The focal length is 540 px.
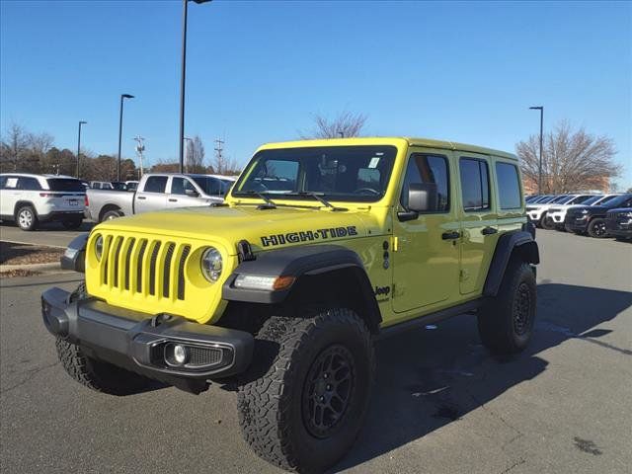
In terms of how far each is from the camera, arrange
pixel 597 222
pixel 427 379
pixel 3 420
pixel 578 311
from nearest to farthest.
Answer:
pixel 3 420
pixel 427 379
pixel 578 311
pixel 597 222

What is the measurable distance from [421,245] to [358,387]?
1220mm

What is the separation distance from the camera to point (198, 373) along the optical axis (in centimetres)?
269

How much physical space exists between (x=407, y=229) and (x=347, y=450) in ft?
5.12

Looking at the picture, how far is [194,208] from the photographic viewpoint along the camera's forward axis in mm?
4137

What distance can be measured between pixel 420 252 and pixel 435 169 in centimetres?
77

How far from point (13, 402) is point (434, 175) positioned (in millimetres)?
3635

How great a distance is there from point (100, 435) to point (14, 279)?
19.1 feet

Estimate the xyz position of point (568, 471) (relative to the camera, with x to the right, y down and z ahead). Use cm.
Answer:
(150, 140, 322)

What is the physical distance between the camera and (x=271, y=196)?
14.4 ft

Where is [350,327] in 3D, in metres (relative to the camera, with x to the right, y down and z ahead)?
(0.20, 0.53, 3.18)

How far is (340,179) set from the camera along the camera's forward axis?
4156 mm

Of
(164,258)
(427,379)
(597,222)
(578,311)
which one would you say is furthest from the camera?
(597,222)

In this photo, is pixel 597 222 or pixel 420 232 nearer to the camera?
pixel 420 232

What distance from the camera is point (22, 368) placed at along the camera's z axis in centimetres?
466

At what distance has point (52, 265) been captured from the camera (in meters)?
9.17

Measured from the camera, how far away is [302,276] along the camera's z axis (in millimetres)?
2988

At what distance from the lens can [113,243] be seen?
3346mm

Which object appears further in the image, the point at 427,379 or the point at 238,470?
the point at 427,379

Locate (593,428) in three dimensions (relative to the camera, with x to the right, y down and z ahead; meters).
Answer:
(1.97, 1.36, 3.83)

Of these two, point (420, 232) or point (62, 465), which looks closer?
point (62, 465)

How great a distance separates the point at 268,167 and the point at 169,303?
198 centimetres

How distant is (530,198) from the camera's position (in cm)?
3155
